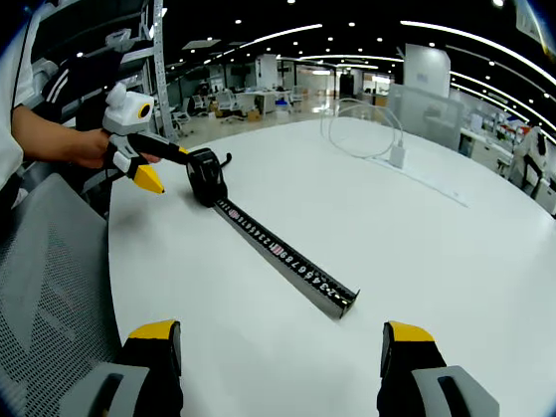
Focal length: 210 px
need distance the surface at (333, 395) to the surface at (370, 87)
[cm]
639.3
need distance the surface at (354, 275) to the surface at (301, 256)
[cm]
6.1
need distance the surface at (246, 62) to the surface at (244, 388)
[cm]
639.6
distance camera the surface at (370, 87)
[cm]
477.9
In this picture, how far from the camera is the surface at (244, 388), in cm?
11.7
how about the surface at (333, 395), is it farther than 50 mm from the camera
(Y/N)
Y
